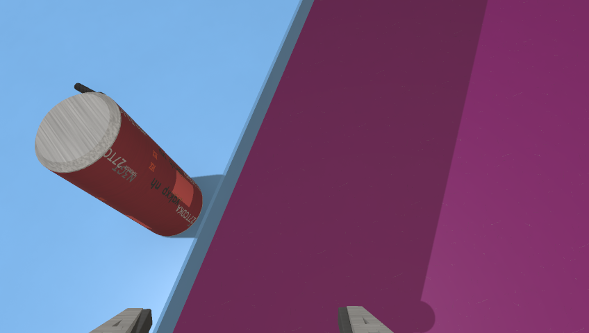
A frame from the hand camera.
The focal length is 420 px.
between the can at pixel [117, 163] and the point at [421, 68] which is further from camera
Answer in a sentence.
Comparing the point at [421, 68] and the can at pixel [117, 163], the more distant object is the point at [421, 68].
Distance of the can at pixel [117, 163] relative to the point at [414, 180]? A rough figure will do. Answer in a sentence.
The 3D distance between the point at [414, 180] and the can at pixel [117, 163] comes to 1.10 m.
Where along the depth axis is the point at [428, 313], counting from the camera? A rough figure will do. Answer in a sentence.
The image puts the point at [428, 313] at a depth of 1.08 m.
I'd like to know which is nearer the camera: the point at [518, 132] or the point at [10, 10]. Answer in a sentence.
Measured from the camera, the closer of the point at [518, 132] and the point at [10, 10] is the point at [10, 10].
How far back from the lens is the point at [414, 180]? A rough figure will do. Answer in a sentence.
Measured from the camera, the point at [414, 180] is 1.24 m away.
